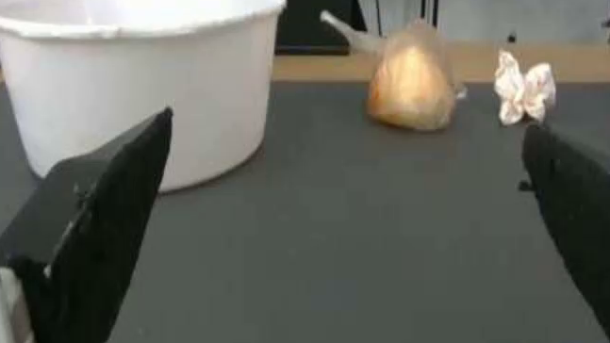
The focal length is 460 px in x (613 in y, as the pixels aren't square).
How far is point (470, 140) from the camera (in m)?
0.40
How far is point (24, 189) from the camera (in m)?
0.31
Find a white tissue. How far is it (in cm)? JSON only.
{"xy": [526, 95], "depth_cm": 44.5}
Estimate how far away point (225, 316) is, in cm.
21.8
